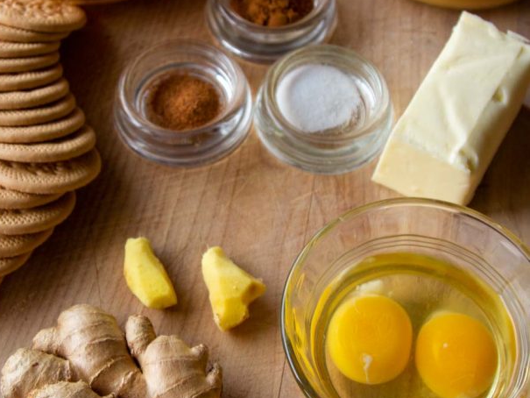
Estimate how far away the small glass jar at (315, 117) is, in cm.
51.3
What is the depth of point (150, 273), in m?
0.472
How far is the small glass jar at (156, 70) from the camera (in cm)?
52.3
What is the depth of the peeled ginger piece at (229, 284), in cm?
46.4
